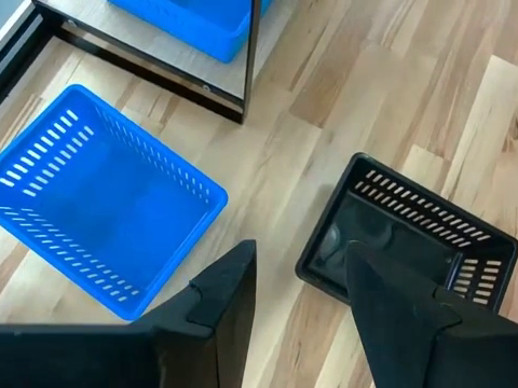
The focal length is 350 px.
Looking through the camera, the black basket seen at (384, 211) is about 0.33m away.
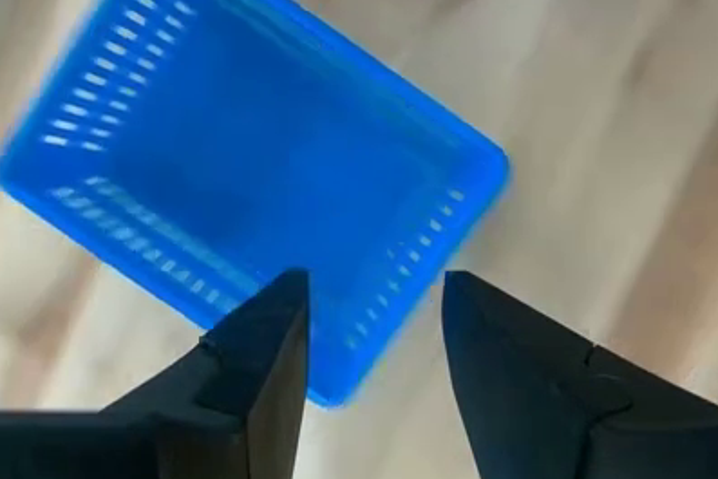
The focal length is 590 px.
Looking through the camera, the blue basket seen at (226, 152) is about 0.26m away.
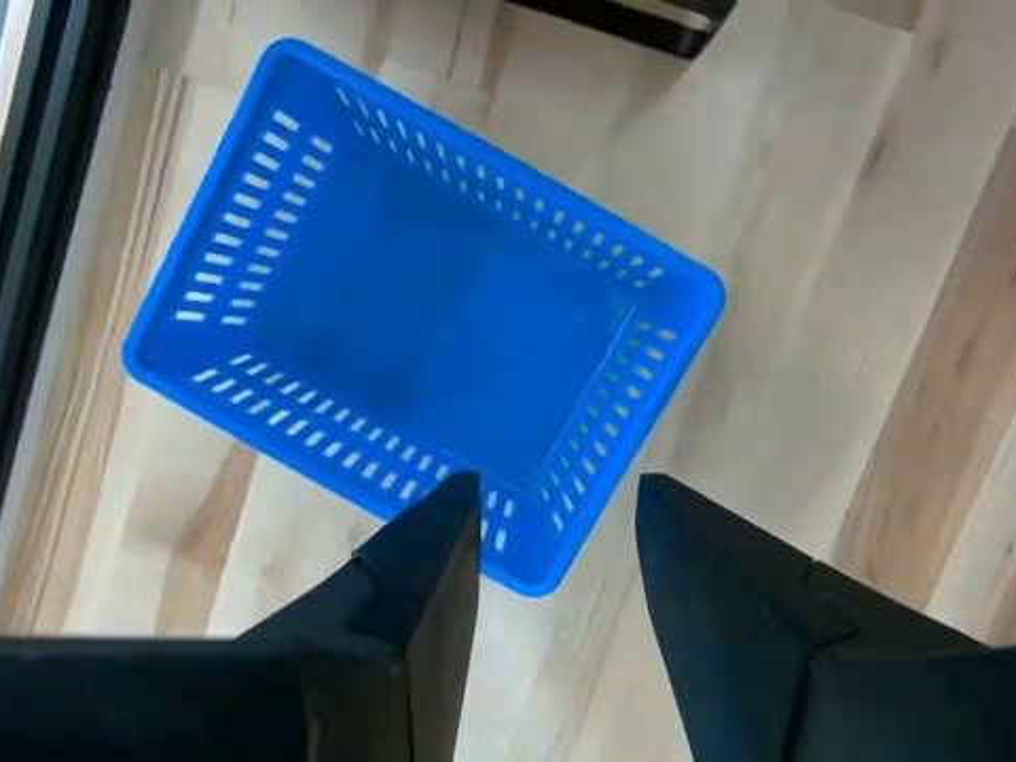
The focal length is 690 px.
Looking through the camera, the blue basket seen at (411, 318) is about 0.26m away.
